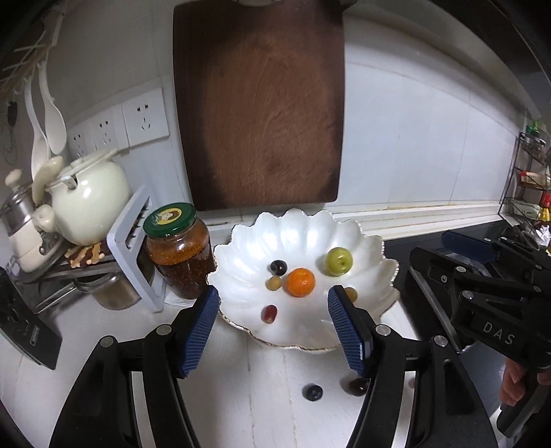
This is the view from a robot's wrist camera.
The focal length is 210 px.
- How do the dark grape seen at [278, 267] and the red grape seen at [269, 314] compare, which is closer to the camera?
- the red grape
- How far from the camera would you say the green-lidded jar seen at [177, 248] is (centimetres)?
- 26.8 centimetres
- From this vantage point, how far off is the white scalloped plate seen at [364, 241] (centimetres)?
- 35.5 centimetres
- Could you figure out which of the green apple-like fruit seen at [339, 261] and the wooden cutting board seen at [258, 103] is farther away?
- the green apple-like fruit
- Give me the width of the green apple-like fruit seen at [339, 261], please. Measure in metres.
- 0.049 metres
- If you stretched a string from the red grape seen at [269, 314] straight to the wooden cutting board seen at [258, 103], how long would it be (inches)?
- 12.2 inches
